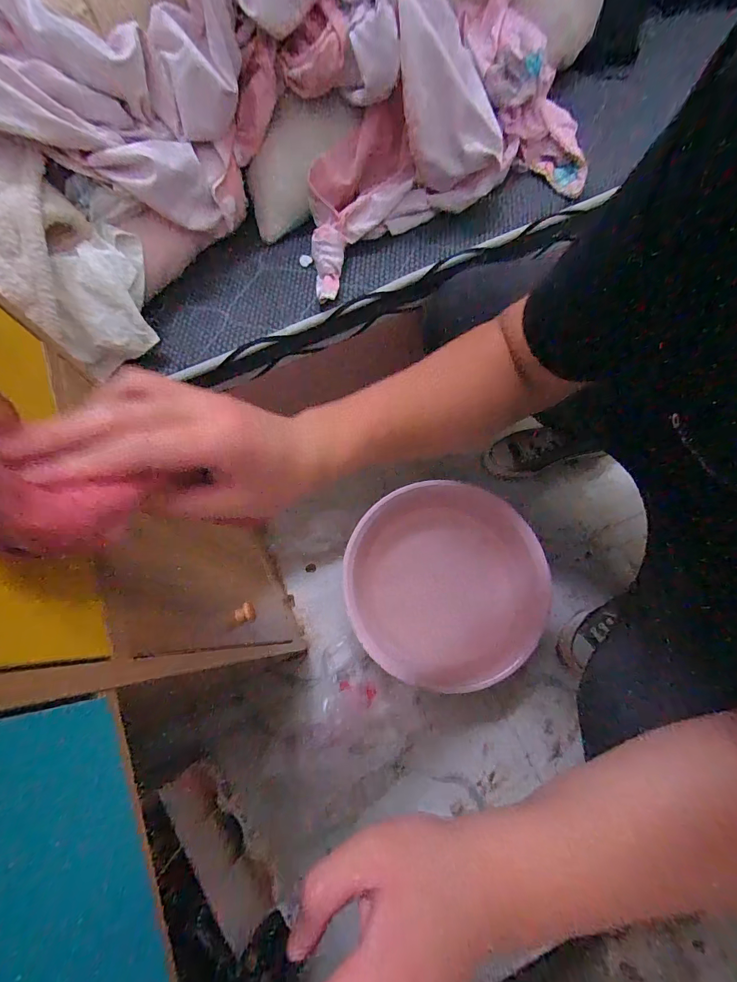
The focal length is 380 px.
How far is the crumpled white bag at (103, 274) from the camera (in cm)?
46.1
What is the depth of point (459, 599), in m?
0.708
